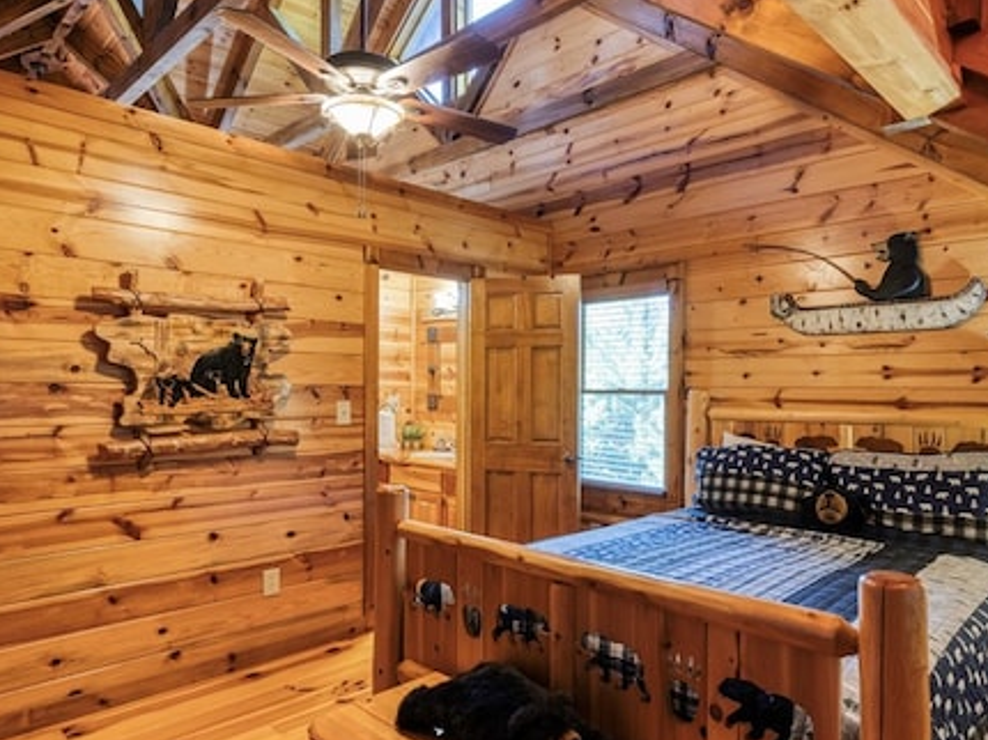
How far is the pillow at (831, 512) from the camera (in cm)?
287.3
